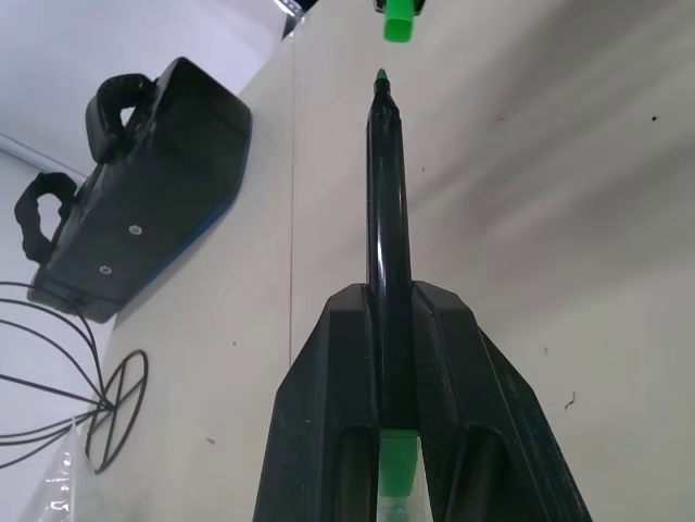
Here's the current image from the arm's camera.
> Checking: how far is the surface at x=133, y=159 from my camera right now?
I'd say 43.0 cm.
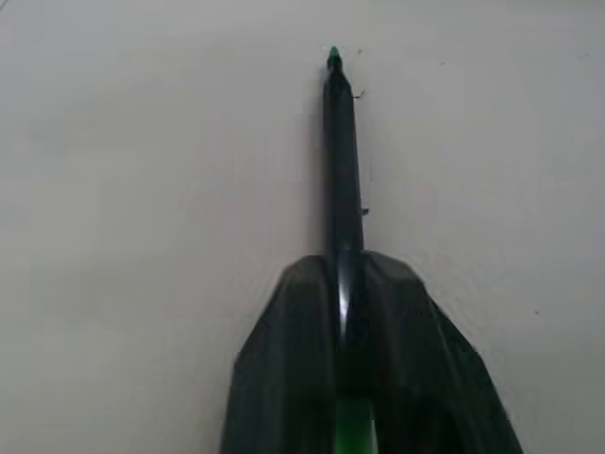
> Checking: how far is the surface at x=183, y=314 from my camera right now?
I'd say 9.6 cm.
